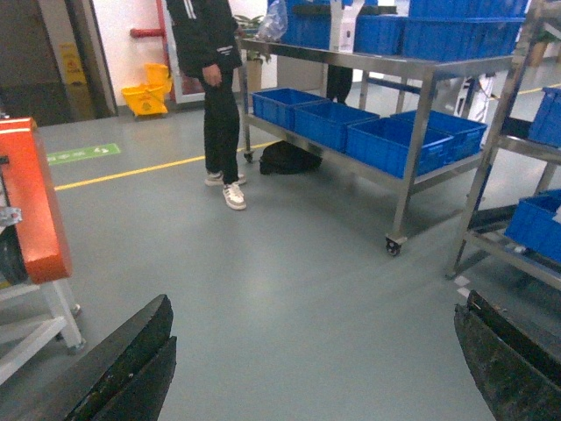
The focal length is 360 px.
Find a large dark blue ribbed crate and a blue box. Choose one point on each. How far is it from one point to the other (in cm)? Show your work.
Large dark blue ribbed crate: pixel (535, 228), depth ≈ 137.6 cm
Blue box: pixel (546, 126), depth ≈ 120.9 cm
Gap in the image plane ≈ 36.4 cm
Depth gap = 137.6 - 120.9 = 16.7 cm
Total distance = √(gap in the image plane² + depth gap²) = √(36.4² + 16.7²) = 40.0 cm
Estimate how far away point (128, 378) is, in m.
0.077
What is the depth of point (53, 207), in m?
0.963
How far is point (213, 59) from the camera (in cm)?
186.7
